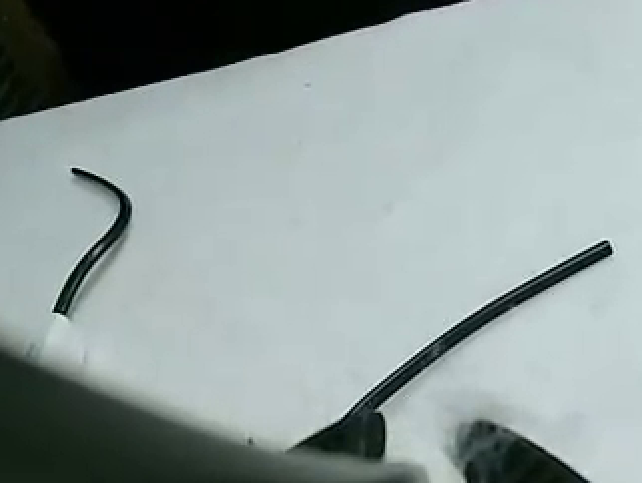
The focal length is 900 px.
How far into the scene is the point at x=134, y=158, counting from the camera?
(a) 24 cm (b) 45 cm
b
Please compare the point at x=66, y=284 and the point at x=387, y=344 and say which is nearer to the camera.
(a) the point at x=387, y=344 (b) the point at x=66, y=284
a
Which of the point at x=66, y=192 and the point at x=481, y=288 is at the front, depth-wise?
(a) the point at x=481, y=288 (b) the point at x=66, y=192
a
